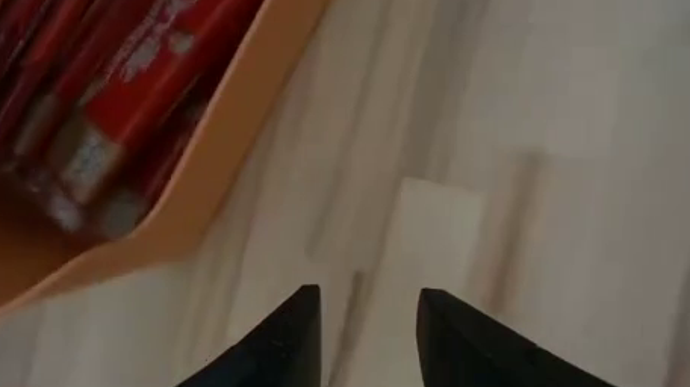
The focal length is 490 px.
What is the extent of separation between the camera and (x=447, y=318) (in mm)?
86

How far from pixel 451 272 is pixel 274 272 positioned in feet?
0.290

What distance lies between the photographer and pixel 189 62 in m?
0.207

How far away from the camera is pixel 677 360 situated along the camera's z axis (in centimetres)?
21.2

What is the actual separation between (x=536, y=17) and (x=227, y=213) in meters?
0.183

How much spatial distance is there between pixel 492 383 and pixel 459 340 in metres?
0.011

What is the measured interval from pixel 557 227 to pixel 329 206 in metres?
0.109

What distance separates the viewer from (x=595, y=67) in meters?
0.236

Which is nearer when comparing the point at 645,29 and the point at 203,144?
the point at 203,144

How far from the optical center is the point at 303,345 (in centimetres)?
7.5

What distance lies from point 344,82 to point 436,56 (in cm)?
4.8

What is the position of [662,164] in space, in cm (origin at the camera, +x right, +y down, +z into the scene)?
(14.3, -1.3, 22.5)

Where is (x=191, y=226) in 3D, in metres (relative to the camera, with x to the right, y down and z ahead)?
(-0.073, 0.016, 0.229)

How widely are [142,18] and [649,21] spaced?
9.05 inches

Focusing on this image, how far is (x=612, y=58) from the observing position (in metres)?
0.236

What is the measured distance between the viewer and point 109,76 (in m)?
0.208

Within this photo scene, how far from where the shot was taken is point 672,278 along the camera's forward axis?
0.712 feet

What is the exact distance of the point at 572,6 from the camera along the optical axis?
9.55 inches

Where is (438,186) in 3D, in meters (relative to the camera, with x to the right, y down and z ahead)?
(0.045, -0.003, 0.241)

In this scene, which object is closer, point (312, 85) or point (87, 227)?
point (87, 227)
